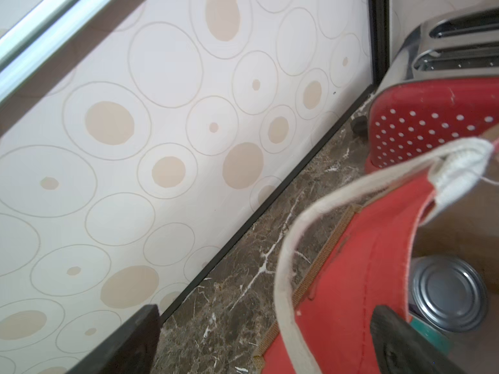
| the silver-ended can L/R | Right |
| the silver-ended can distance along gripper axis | 0.104 m |
